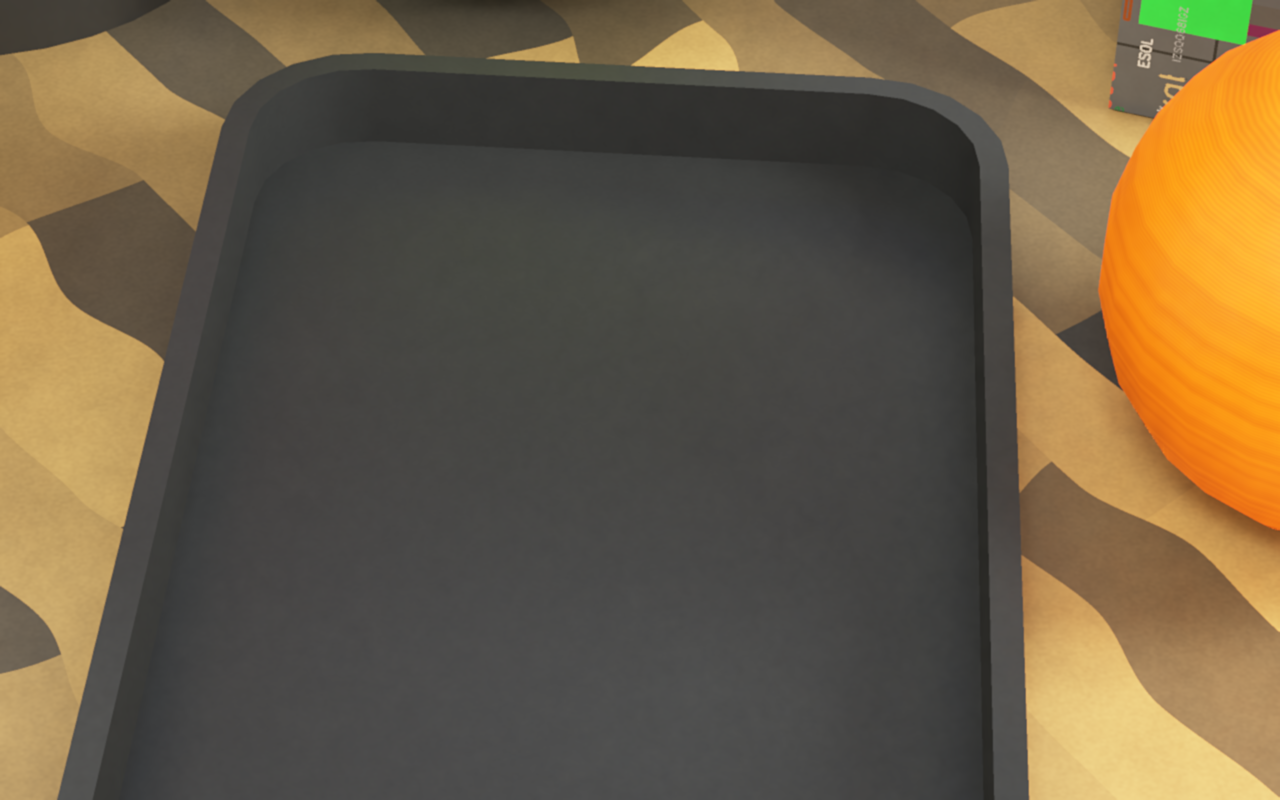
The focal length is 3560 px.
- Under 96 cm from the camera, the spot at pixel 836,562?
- Yes.
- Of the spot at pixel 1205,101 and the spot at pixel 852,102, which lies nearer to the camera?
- The spot at pixel 1205,101.
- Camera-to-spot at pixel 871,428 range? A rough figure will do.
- Approximately 50 cm.
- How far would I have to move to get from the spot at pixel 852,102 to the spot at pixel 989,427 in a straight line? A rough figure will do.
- Approximately 8 cm.
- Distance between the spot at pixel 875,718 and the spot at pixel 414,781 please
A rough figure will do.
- Approximately 6 cm.
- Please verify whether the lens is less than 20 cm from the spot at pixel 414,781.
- No.
